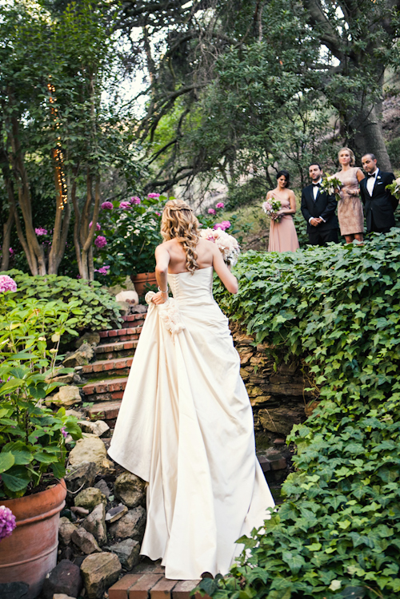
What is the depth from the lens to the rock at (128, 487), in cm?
326.4
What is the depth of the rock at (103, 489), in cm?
336.9
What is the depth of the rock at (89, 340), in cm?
571.1
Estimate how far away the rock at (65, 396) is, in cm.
452.3
